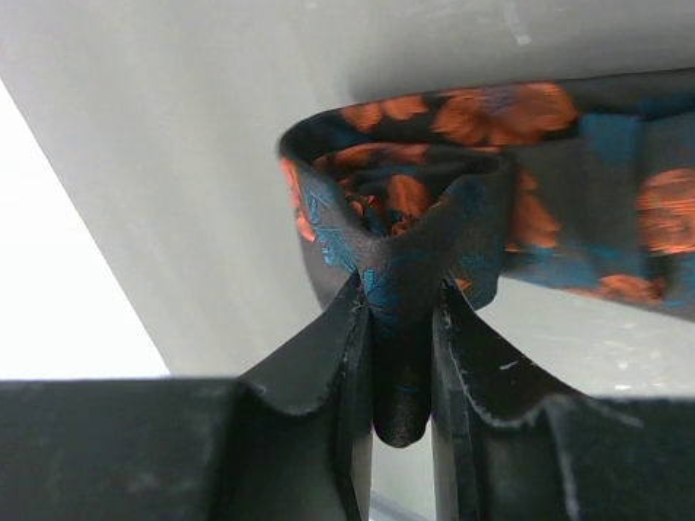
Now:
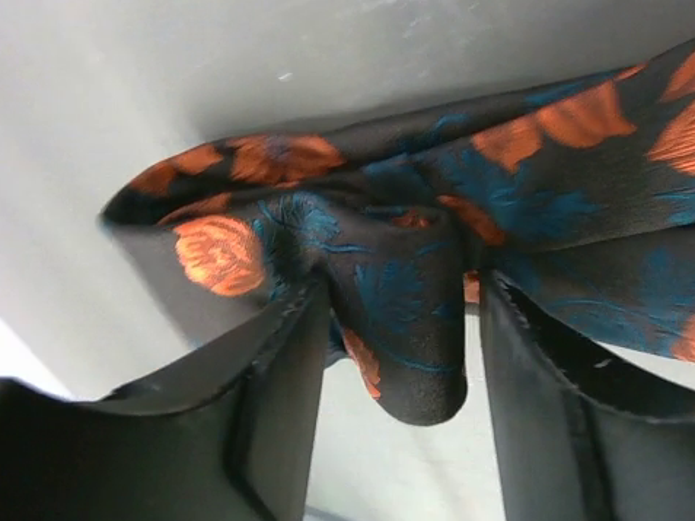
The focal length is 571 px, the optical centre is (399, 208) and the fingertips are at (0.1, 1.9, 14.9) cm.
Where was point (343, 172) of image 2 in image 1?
[557, 140]
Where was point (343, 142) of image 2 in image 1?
[584, 95]
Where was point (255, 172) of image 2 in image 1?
[458, 129]
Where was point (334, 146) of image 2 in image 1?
[570, 101]
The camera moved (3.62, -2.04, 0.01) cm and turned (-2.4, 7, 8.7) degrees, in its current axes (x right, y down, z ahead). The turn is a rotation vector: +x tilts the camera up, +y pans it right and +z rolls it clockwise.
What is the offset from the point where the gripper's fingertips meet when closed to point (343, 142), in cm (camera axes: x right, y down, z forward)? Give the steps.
Match in image 1: (584, 95)
Lens distortion: small
Without the rotation = (584, 95) rotated by (2.4, -7, -8.7) degrees = (491, 53)
Shift in x = 491 - 343 = 148 px
Pixels from centre = 491 - 399 = 92 px
Depth = (focal length * move right - pixels from centre * move ahead) / shift = (571 * 3.62 - 92 * 0.01) / 148 = (2067.02 - 0.92) / 148 = 2066.1 / 148 = 14.0 cm
Right of the camera = (x - centre x) * depth / focal length = (343 - 399) * 14.0 / 571 = -1.4 cm
Down from the camera = (y - centre y) * depth / focal length = (142 - 208) * 14.0 / 571 = -1.6 cm
From the fingertips = (right, down, depth) - fingertips = (-1.4, -1.6, 14.0) - (0.1, 1.9, 14.9) = (-1.5, -3.5, -0.9) cm
Between the fingers? no
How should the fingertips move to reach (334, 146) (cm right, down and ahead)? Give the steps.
Match in image 1: (570, 101)
Lens distortion: small
Without the rotation = (570, 101) rotated by (2.4, -7, -8.7) degrees = (478, 60)
Shift in x = 478 - 334 = 144 px
Pixels from centre = 478 - 399 = 79 px
Depth = (focal length * move right - pixels from centre * move ahead) / shift = (571 * 3.62 - 79 * 0.01) / 144 = (2067.02 - 0.79) / 144 = 2066.23 / 144 = 14.3 cm
Right of the camera = (x - centre x) * depth / focal length = (334 - 399) * 14.3 / 571 = -1.6 cm
Down from the camera = (y - centre y) * depth / focal length = (146 - 208) * 14.3 / 571 = -1.6 cm
From the fingertips = (right, down, depth) - fingertips = (-1.6, -1.6, 14.3) - (0.1, 1.9, 14.9) = (-1.7, -3.5, -0.6) cm
Between the fingers? no
